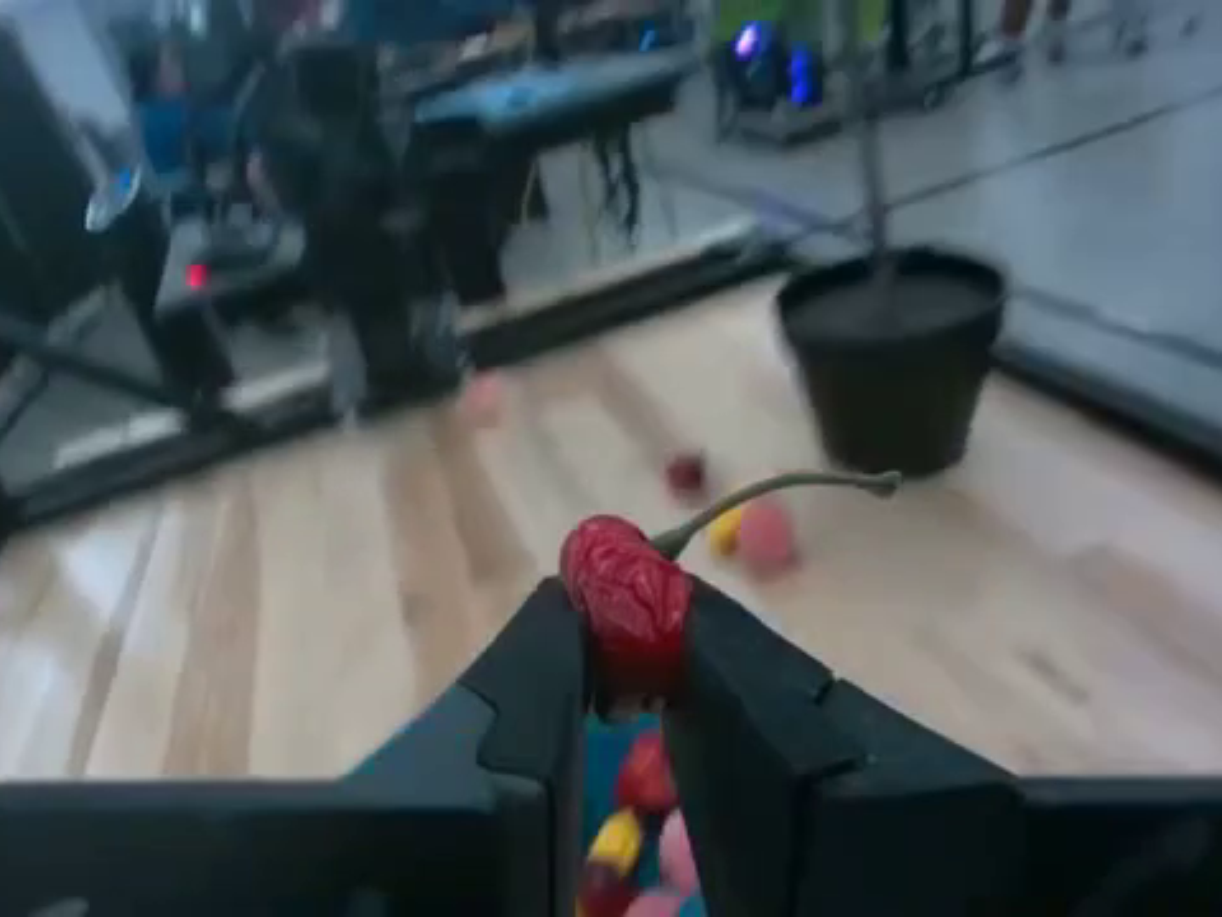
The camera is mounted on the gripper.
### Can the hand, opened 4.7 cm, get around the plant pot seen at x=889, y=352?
no

